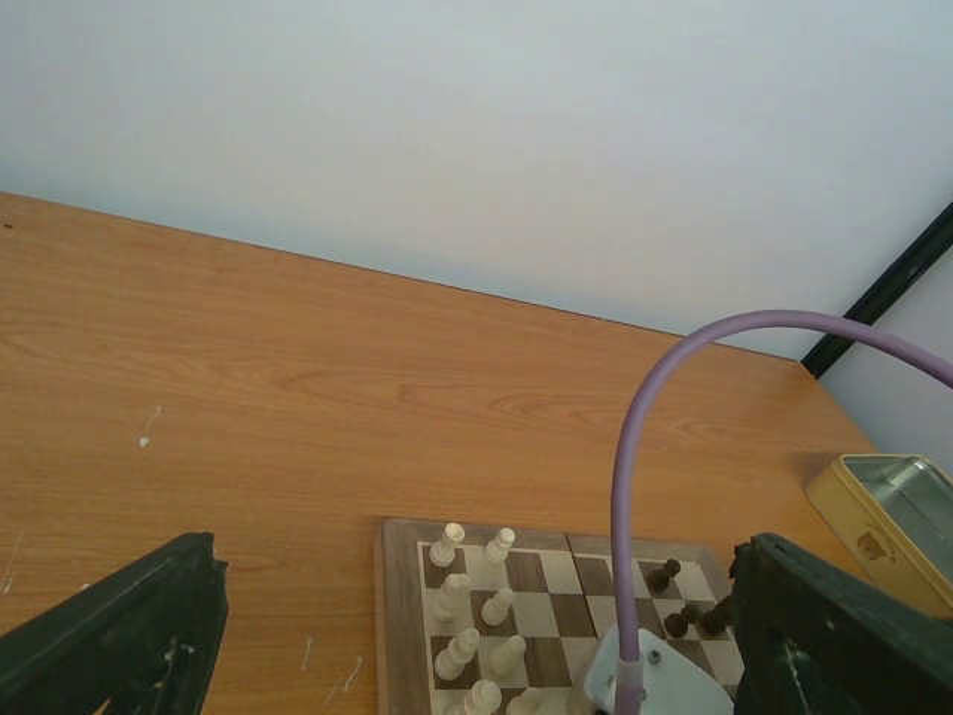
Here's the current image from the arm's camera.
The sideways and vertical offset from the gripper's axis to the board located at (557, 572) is 57 millimetres to the right and 243 millimetres down.
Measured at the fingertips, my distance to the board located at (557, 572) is 349 millimetres.
